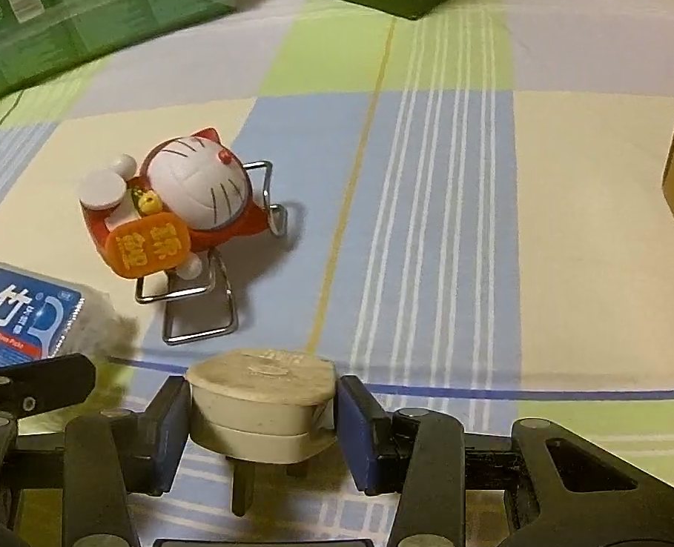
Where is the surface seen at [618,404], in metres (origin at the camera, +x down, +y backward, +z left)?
(0.045, -0.172, -0.099)

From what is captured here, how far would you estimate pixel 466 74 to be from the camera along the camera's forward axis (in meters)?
0.298

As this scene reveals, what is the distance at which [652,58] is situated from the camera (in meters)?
0.286

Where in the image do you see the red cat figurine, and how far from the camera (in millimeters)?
[183,210], 193 millimeters

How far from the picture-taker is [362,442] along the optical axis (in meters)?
0.104

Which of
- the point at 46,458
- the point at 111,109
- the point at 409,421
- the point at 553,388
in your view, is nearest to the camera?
the point at 46,458

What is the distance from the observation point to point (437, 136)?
0.269 metres

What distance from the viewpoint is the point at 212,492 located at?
176 millimetres

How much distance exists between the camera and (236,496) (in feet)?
0.499

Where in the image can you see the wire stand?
(198, 307)

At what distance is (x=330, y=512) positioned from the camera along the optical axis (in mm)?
167

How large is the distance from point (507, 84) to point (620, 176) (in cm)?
8.8

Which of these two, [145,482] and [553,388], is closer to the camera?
[145,482]

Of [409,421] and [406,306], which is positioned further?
[406,306]

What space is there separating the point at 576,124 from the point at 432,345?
0.485 feet

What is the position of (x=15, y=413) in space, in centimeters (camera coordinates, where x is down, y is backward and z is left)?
(4.6, -15.2, 10.0)

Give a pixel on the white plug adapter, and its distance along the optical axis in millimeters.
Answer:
[261,410], 121 millimeters

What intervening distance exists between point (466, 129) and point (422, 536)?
0.237 m

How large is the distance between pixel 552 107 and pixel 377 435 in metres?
0.231

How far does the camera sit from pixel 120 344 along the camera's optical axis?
0.721 feet
